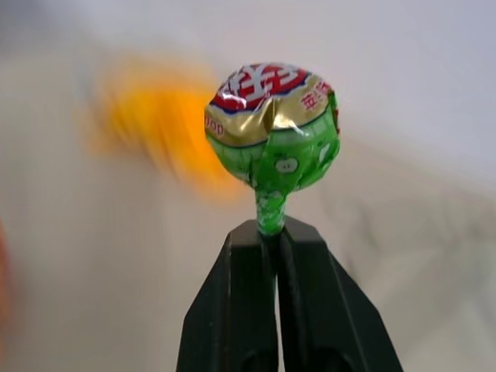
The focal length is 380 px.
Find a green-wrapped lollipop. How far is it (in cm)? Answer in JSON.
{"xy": [274, 130], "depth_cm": 7.4}
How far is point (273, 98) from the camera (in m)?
0.077
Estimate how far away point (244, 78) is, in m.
0.083
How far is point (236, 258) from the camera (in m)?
0.076
